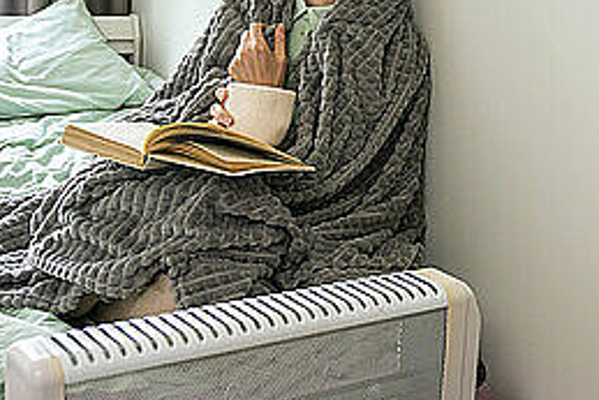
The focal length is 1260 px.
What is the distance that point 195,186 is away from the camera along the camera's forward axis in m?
1.68

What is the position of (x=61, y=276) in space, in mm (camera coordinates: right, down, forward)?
(-325, 103, 1738)

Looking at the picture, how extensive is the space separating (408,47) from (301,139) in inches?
8.5

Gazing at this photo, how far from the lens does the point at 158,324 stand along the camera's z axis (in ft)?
4.05

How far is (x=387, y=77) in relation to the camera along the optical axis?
1826 mm

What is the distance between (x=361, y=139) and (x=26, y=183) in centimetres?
89

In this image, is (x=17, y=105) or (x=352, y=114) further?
(x=17, y=105)

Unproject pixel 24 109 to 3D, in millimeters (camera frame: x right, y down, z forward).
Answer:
(-643, -211, 2948)

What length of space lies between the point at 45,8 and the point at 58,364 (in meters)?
2.58

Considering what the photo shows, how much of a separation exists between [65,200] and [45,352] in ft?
2.26

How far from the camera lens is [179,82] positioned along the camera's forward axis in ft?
6.78

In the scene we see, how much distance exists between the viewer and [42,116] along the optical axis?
295 cm

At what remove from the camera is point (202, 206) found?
1649 millimetres

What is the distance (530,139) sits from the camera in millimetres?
1641

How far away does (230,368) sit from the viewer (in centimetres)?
125

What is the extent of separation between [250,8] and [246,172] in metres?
0.49

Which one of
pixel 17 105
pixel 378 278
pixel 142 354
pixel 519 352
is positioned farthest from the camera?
pixel 17 105

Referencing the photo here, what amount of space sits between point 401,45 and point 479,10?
145 millimetres

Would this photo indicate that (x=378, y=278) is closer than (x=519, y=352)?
Yes

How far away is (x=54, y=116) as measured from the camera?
293 cm

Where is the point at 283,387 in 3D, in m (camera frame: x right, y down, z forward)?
(-0.02, 0.19, 1.29)

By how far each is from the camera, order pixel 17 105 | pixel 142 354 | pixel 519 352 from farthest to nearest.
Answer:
pixel 17 105, pixel 519 352, pixel 142 354

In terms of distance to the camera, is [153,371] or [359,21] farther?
[359,21]
